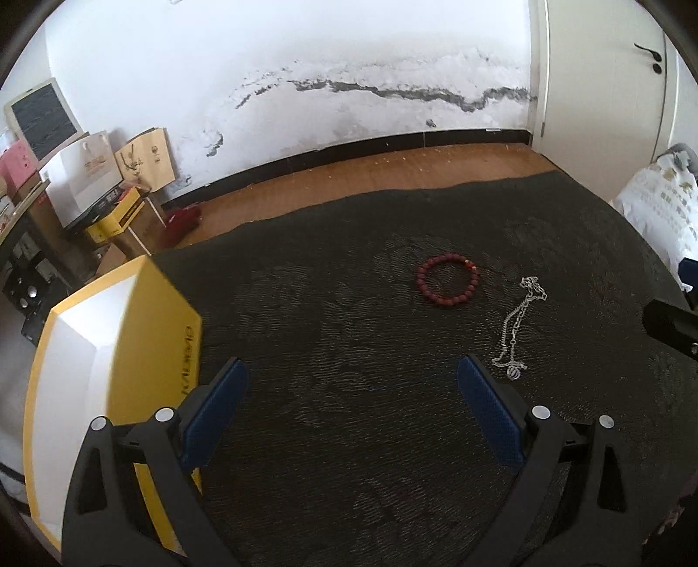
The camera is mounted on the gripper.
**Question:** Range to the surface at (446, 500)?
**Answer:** Maybe 13.5 cm.

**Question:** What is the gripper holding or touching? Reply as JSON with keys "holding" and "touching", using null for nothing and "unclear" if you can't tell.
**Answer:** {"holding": null, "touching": "unclear"}

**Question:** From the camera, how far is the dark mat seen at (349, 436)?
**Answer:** That's 18.1 cm.

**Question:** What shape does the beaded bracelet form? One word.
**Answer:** Circle

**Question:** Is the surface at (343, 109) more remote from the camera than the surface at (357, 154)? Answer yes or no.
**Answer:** no

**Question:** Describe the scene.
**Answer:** A table with a dark, patterned covering has a beaded bracelet, a silver chain and an open yellow and white box on it, with black and blue gripper fingers in the foreground. Behind it is a white wall with peeling, damaged paint and a pale door with a dark handle. Boxes and other items are piled up on the left, and a white bag sits on the right.

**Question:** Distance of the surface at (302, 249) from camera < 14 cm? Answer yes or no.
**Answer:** no

